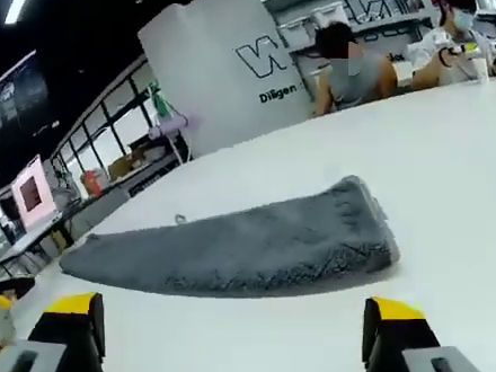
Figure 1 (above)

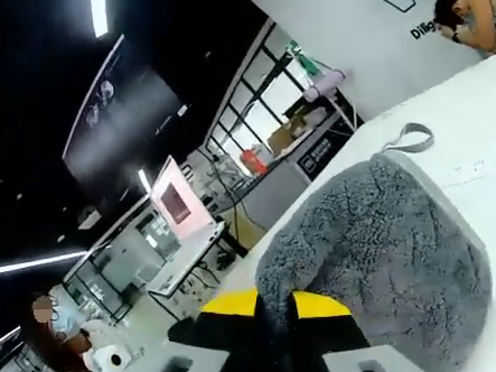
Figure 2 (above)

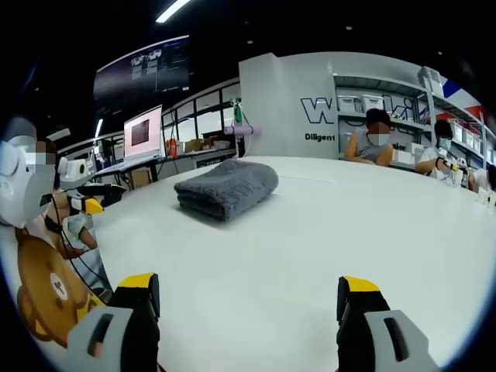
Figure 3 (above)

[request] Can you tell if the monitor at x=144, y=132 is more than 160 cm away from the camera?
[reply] no
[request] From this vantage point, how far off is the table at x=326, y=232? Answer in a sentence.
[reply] The table at x=326, y=232 is at a depth of 24.1 cm.
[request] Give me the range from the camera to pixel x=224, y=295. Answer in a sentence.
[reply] Pixel x=224, y=295 lies at roughly 15.3 cm from the camera.
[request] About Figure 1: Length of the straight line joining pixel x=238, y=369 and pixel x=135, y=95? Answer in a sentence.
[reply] Pixel x=135, y=95 lies at a distance from pixel x=238, y=369 of about 432.1 cm.
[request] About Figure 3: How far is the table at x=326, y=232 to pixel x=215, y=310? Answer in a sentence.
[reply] distance from the table at x=326, y=232 to pixel x=215, y=310 is roughly 20.2 cm
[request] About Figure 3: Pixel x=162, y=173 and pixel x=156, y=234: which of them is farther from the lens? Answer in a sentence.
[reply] Comparing pixel x=156, y=234 and pixel x=162, y=173, the more distant object is pixel x=162, y=173.
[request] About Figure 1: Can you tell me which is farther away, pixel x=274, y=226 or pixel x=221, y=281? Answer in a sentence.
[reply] Of pixel x=274, y=226 and pixel x=221, y=281, the one sitting further away is pixel x=274, y=226.
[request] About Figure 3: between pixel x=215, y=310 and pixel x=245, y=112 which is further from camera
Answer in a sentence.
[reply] Of pixel x=215, y=310 and pixel x=245, y=112, the one with the larger depth is pixel x=245, y=112.
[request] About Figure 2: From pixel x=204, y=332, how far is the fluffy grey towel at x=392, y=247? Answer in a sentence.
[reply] In the real scene, pixel x=204, y=332 and the fluffy grey towel at x=392, y=247 are separated by 9.4 cm, point to point.
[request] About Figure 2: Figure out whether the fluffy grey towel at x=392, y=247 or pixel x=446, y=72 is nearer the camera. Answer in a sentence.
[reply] Comparing how far pixel x=446, y=72 and the fluffy grey towel at x=392, y=247 are from the camera, the nearer is the fluffy grey towel at x=392, y=247.
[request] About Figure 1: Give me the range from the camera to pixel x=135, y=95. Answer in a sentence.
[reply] In camera coordinates, pixel x=135, y=95 has a depth of 359.6 cm.
